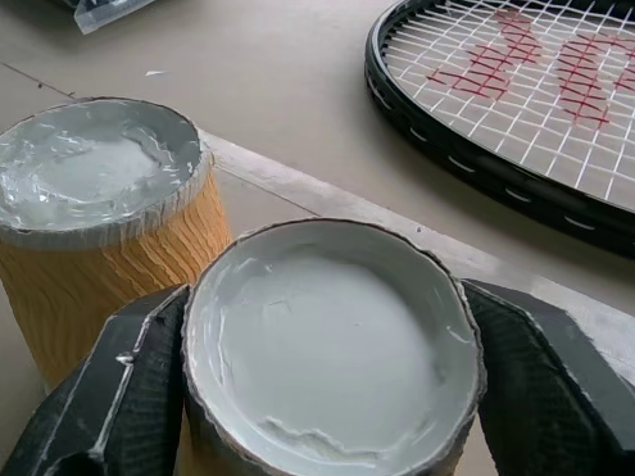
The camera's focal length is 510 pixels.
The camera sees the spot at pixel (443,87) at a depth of 28.0 cm.
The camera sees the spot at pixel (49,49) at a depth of 32.6 cm.
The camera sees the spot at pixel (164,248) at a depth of 10.9 cm.
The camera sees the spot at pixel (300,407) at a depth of 7.7 cm.
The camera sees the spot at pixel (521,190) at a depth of 21.9 cm.
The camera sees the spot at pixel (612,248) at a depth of 21.1 cm.
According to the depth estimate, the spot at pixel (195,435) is 8.0 cm from the camera.
